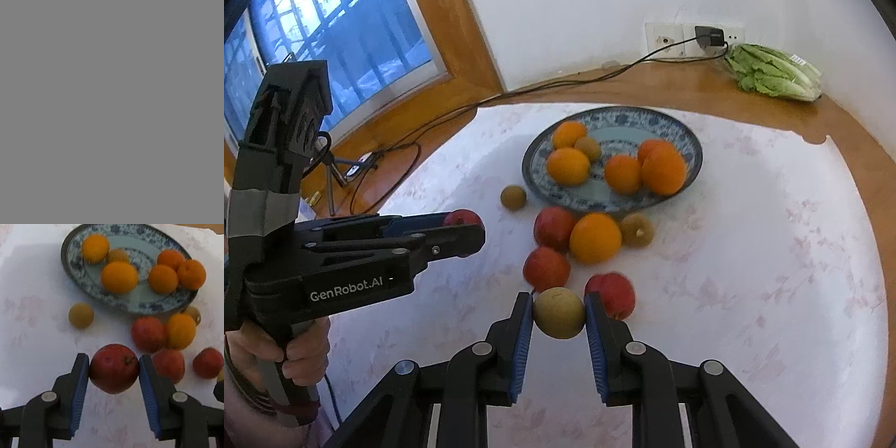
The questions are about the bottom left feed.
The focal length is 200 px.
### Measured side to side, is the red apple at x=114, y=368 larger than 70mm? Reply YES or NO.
NO.

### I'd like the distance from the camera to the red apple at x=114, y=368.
Around 11cm.

